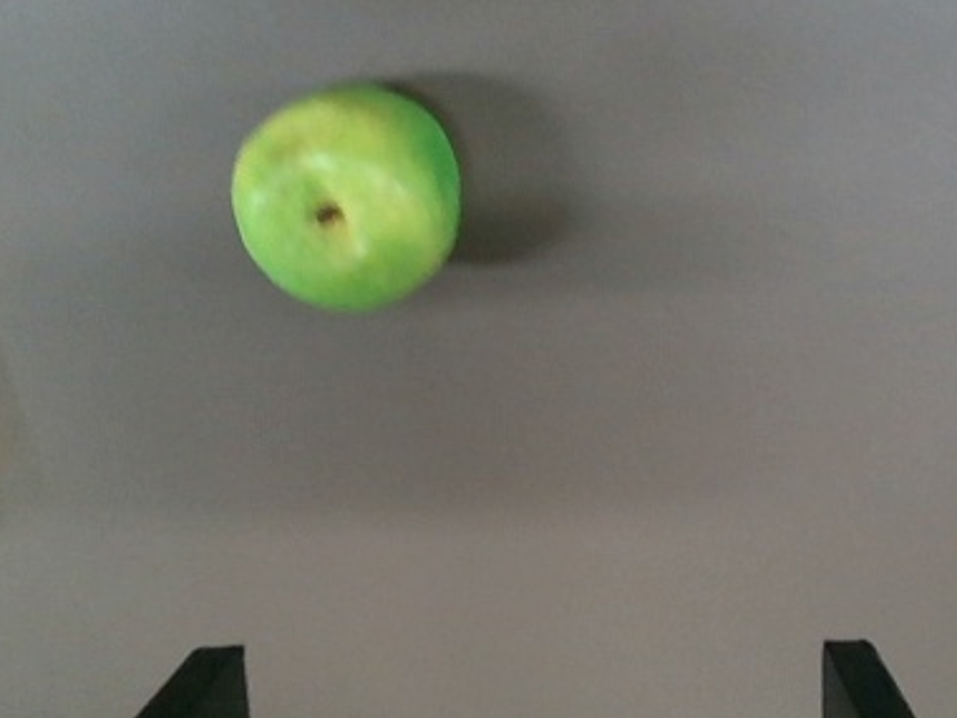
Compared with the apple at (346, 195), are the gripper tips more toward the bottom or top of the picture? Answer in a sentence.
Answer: The gripper tips are closer to the bottom edge than the apple at (346, 195).
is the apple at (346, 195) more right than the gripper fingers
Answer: no
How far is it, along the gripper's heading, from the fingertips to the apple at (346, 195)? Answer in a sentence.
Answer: The apple at (346, 195) lies ahead of the gripper tips, along the gripper axis, by 17.9 centimeters.
